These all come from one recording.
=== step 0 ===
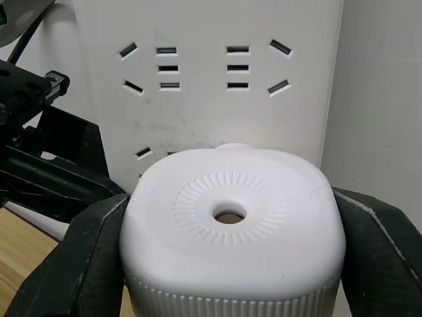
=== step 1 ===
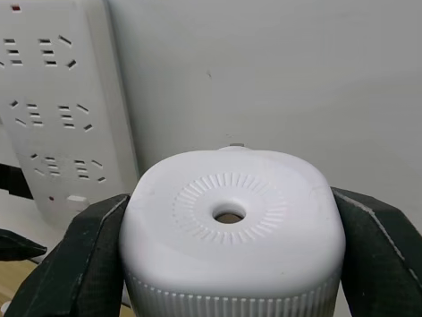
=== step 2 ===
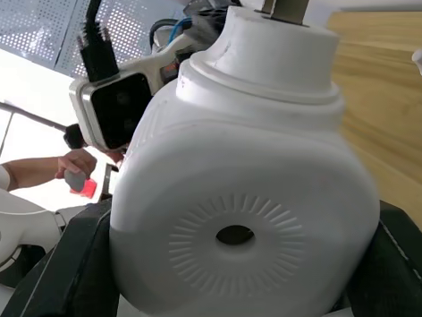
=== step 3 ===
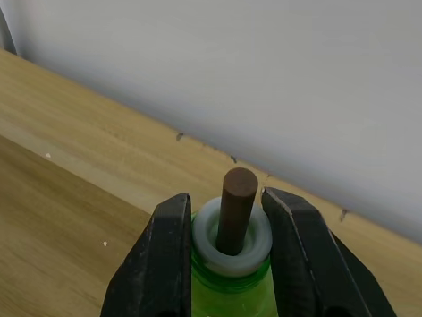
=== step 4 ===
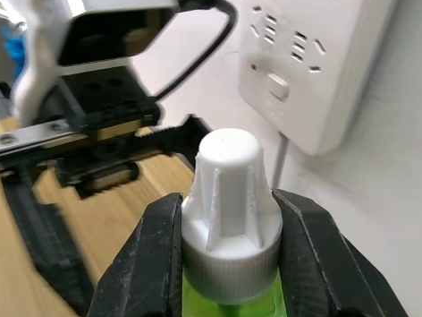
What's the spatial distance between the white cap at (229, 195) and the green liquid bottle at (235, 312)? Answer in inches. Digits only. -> 1.3
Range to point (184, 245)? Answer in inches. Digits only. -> 3.3
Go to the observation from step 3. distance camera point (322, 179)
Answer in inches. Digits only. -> 7.3
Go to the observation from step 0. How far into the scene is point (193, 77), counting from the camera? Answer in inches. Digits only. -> 4.2
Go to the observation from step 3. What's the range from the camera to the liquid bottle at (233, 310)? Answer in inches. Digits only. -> 3.8
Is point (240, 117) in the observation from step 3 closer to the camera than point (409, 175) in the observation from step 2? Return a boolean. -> true
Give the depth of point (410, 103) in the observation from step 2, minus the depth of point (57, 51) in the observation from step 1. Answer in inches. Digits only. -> 8.8
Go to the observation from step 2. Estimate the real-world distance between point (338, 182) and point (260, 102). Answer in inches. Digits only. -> 0.8
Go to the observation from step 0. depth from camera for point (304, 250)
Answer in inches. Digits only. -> 3.0
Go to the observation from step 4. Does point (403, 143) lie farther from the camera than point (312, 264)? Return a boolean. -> true
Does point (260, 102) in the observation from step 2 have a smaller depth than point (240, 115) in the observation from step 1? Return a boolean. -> true
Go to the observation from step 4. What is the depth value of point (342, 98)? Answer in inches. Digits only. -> 8.1
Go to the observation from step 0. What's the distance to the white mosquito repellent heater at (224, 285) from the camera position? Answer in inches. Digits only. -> 2.8
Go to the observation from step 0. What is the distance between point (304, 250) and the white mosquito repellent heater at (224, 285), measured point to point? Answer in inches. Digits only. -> 0.8
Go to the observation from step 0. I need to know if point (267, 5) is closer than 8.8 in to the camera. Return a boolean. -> true
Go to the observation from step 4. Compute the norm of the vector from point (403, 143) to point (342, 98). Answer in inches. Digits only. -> 1.7
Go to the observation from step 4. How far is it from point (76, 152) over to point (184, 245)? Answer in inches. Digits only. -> 3.6
